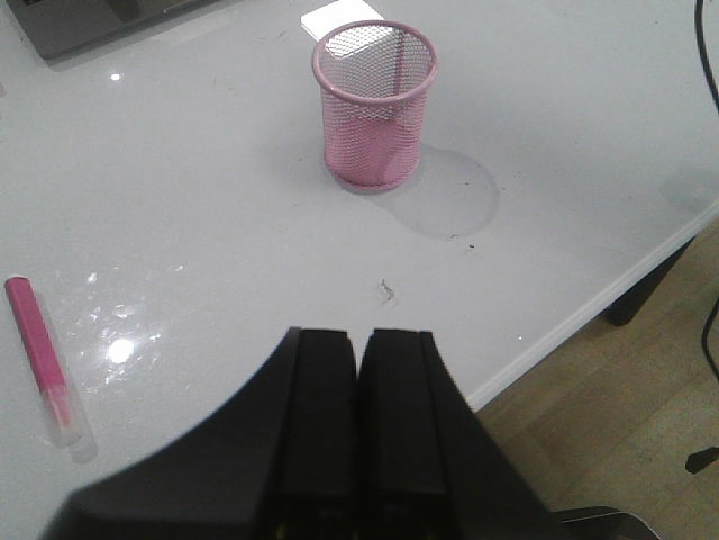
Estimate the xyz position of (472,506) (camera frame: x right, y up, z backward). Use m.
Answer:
(0.014, -0.032, -0.068)

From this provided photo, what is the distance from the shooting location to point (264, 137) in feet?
1.582

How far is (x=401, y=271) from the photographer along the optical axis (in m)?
0.409

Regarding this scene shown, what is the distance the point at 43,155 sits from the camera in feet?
1.546

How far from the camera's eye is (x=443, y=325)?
0.385 m

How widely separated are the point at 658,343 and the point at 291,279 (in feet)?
3.545

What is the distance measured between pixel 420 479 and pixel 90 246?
40.9 centimetres

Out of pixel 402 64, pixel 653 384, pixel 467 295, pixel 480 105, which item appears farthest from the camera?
pixel 653 384

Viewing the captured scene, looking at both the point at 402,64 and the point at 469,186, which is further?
the point at 469,186

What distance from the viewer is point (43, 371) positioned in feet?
1.161

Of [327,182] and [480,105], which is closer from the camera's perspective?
[327,182]

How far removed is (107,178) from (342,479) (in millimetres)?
445

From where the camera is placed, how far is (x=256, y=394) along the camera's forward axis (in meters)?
0.088

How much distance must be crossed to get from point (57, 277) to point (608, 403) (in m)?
1.072

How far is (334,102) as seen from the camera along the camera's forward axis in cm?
38.4

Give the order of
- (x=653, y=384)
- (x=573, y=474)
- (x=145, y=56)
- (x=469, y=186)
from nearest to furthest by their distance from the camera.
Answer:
1. (x=469, y=186)
2. (x=145, y=56)
3. (x=573, y=474)
4. (x=653, y=384)

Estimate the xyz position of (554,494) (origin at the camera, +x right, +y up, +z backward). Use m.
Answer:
(0.364, -0.468, -1.043)

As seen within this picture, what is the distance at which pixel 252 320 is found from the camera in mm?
387

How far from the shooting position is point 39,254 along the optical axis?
0.417 m

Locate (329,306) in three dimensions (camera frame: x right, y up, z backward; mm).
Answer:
(-22, -44, -393)

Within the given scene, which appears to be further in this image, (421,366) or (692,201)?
(692,201)

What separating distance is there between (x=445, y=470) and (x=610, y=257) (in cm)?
38.5

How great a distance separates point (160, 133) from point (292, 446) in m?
0.457
